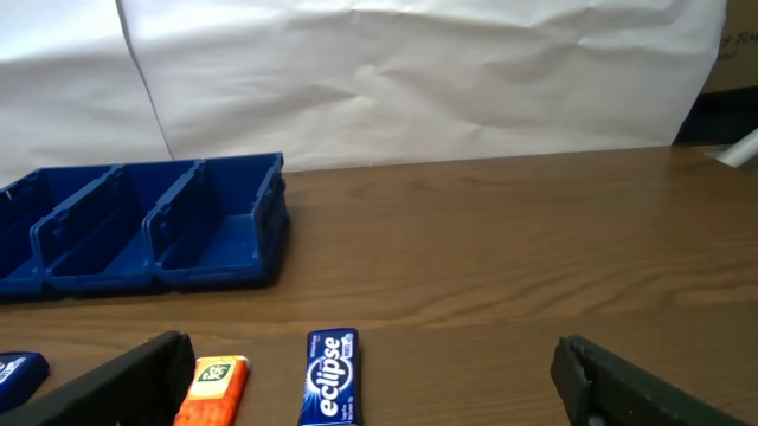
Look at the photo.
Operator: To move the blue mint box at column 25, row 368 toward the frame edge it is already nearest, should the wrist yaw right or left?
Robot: Right
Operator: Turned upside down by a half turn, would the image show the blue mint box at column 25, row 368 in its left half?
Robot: No
